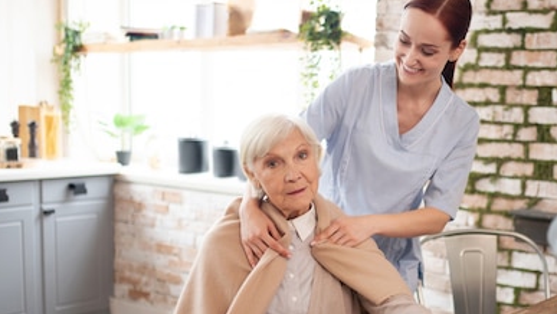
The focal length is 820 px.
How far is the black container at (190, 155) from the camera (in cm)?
434.0
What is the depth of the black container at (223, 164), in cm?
417.6
